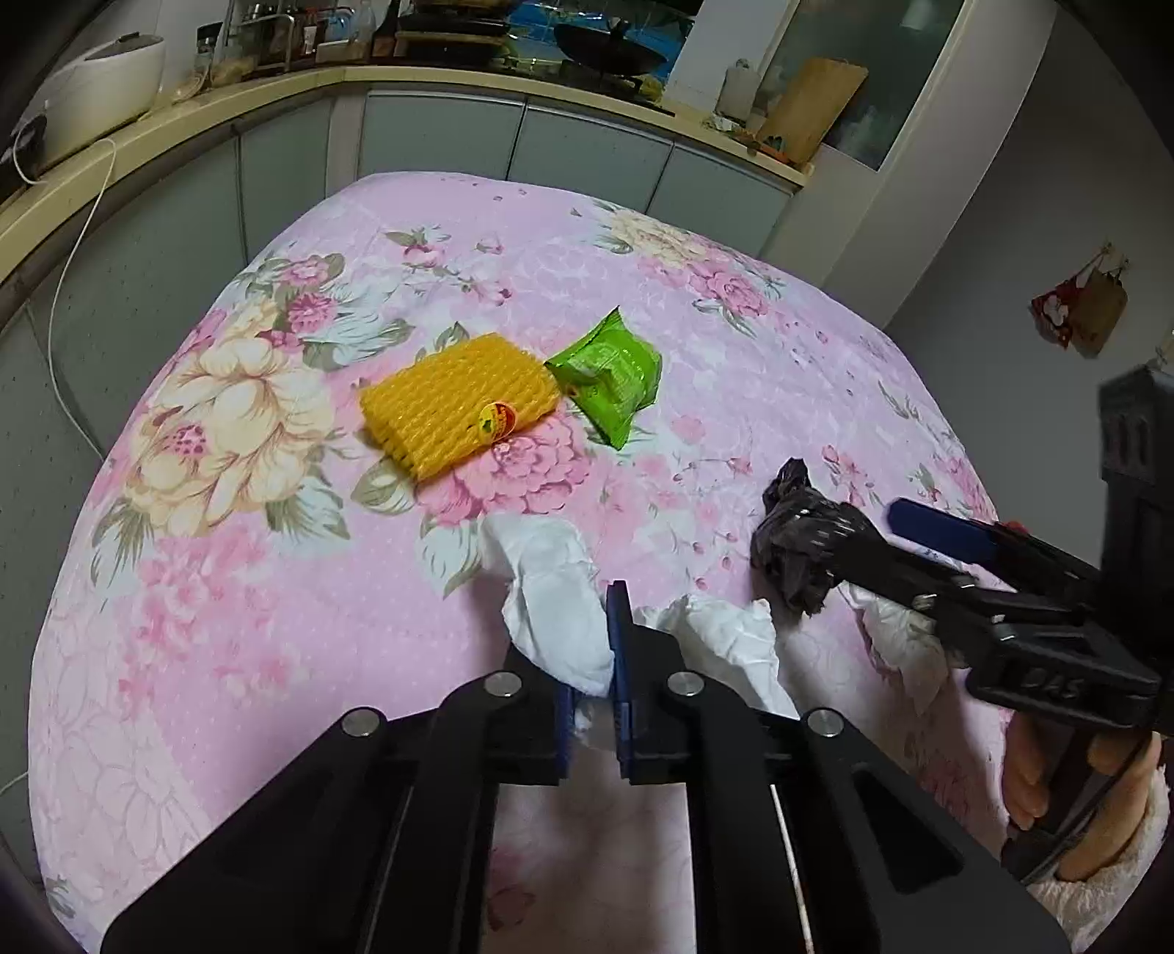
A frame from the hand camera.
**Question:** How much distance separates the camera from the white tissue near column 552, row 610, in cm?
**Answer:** Around 9.7 centimeters.

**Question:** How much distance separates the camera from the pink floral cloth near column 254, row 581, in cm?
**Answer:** Around 12.1 centimeters.

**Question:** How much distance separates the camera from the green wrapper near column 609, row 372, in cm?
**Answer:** Around 19.7 centimeters.

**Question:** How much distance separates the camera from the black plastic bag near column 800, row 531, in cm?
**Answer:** Around 16.4 centimeters.

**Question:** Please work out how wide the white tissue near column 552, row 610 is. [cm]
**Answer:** Around 2.2 centimeters.

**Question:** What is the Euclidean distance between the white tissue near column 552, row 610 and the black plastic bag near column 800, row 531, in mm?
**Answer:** Around 114 millimeters.

